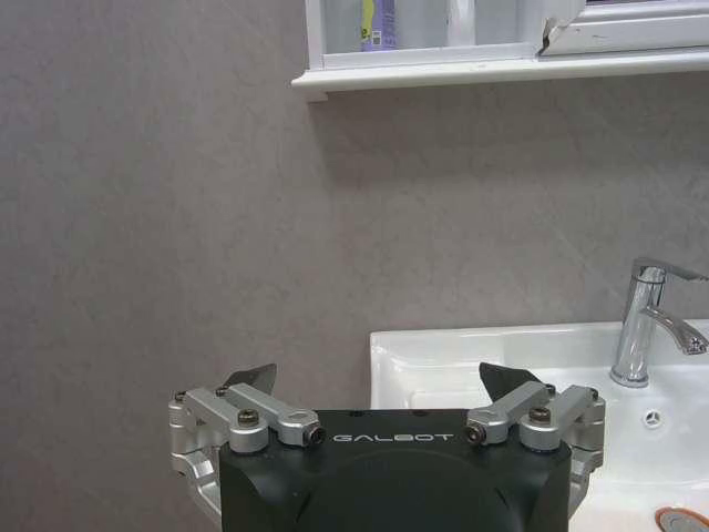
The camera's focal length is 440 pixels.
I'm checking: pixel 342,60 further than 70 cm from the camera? nope
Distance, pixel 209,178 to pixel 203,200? The actual distance between pixel 209,178 and pixel 203,200 is close to 3.5 cm.
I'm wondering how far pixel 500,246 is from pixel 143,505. The vector from pixel 143,505 to pixel 500,246 has a length of 82.8 cm.
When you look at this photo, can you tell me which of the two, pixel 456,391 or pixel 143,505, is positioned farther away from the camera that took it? Of pixel 456,391 and pixel 143,505, the camera is farther from pixel 143,505.
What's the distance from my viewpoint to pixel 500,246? Pixel 500,246 has a depth from the camera of 68.6 cm.
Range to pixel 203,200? The distance from the camera to pixel 203,200 is 68.1 cm.
